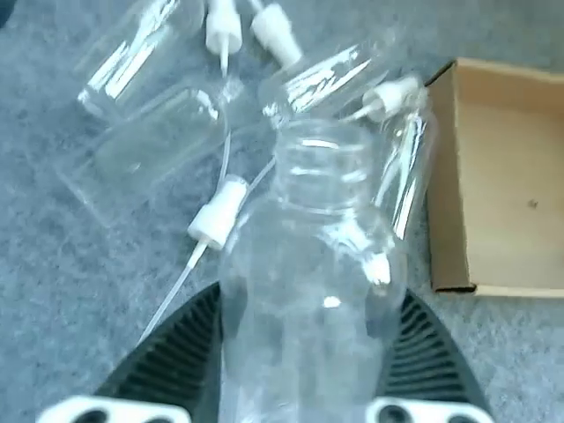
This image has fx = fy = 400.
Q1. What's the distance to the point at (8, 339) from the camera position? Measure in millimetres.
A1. 200 millimetres

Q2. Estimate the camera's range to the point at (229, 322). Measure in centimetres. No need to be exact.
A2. 11 centimetres

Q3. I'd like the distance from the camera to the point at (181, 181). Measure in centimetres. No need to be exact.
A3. 24 centimetres

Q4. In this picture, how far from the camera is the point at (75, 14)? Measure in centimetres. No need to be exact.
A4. 25 centimetres

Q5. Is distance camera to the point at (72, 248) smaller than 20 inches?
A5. Yes

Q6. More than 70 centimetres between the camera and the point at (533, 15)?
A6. No

